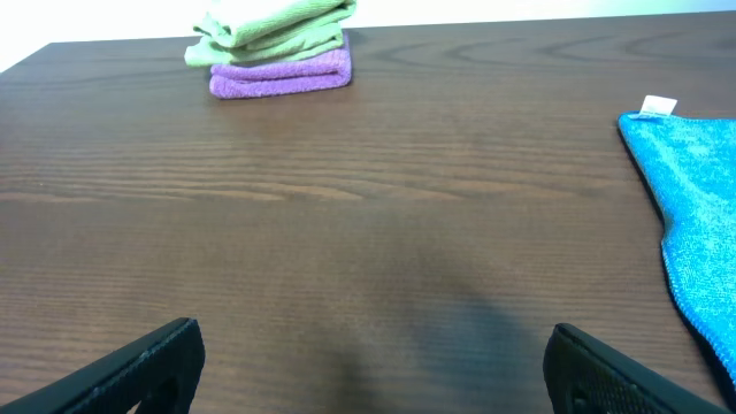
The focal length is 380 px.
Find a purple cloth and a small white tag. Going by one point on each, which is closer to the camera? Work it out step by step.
Purple cloth: at (323, 73), depth ≈ 40.5 cm
Small white tag: at (658, 107), depth ≈ 33.4 cm
Depths: 33.4 < 40.5
Closer to the camera: small white tag
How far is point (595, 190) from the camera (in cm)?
27.7
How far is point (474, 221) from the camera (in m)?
0.26
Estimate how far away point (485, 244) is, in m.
0.25
